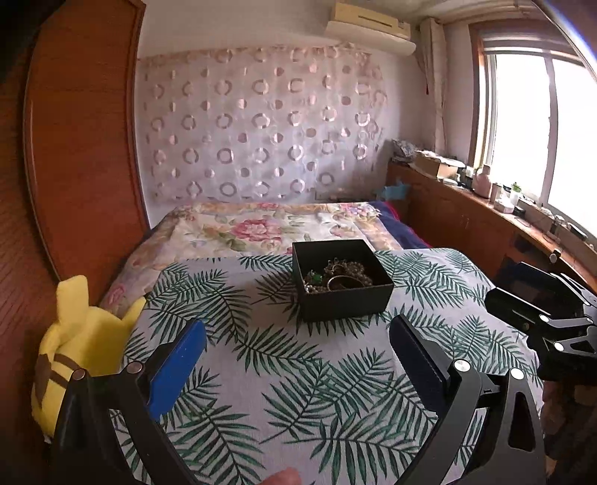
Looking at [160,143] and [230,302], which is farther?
[160,143]

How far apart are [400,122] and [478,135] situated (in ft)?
2.710

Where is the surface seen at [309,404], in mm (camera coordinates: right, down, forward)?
(13, 161, 207)

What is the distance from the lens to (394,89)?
5.526 ft

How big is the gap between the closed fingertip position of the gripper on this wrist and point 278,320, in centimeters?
19.0

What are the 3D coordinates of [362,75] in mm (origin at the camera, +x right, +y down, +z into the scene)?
(599, -1663, 1589)

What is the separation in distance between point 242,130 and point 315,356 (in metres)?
1.983

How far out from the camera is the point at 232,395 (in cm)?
21.1

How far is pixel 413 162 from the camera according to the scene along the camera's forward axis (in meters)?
1.783

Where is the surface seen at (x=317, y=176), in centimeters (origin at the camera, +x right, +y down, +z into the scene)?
(18.4, -73.8, 209.4)

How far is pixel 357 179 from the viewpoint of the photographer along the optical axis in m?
2.120

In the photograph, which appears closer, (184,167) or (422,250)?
(422,250)

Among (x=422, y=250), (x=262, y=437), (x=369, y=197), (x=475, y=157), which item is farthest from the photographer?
(x=369, y=197)

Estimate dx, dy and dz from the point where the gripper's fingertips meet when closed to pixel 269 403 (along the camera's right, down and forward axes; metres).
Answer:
(-0.030, 0.125, 0.076)

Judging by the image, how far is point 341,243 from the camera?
0.394m

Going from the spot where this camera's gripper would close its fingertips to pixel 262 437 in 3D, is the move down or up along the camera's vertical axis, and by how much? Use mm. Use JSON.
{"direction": "down", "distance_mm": 147}

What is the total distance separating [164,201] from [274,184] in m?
1.103

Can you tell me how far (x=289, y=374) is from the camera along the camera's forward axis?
240 mm

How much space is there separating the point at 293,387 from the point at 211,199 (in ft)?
6.847

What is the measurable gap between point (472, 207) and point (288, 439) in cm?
159.6

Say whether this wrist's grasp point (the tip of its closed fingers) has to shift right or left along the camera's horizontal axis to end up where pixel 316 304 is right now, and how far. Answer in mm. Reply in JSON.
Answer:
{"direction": "right", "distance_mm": 25}

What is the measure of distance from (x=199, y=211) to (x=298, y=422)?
1.300 meters

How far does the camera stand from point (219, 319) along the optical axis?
0.999 ft

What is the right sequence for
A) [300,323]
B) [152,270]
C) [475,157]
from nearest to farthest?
1. [300,323]
2. [152,270]
3. [475,157]

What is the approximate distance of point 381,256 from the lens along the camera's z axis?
0.456 m

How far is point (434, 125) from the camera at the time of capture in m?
1.622

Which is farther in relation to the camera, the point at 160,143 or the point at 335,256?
the point at 160,143
